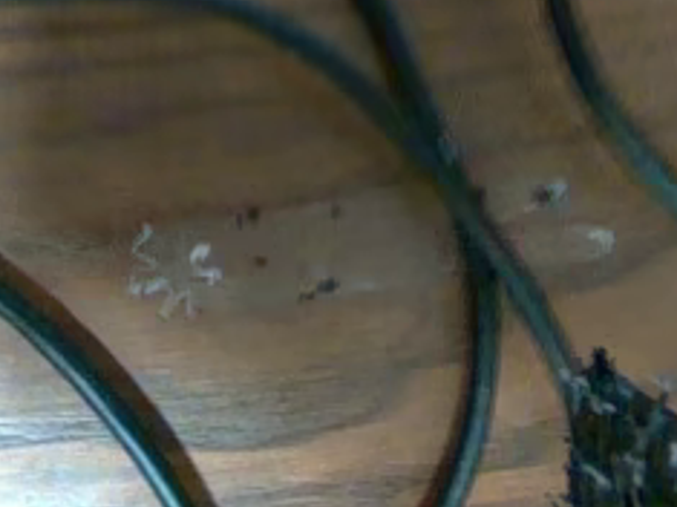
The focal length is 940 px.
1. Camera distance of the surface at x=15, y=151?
Roughly 14.3 centimeters.
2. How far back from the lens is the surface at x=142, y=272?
Roughly 14.9 centimeters.
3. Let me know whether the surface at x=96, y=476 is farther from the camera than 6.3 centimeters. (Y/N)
Y.
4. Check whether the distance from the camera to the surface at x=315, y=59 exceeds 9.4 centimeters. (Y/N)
Y.
